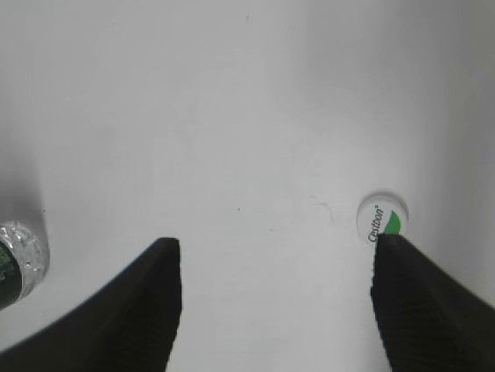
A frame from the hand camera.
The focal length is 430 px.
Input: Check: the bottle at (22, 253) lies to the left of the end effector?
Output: yes
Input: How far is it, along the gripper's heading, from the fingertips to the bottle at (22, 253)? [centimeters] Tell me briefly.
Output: About 17.6 cm, forward only.
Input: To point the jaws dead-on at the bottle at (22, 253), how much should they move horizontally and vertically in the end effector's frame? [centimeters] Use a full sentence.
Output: It's 18.6 cm left and 11.1 cm down in the gripper's frame.
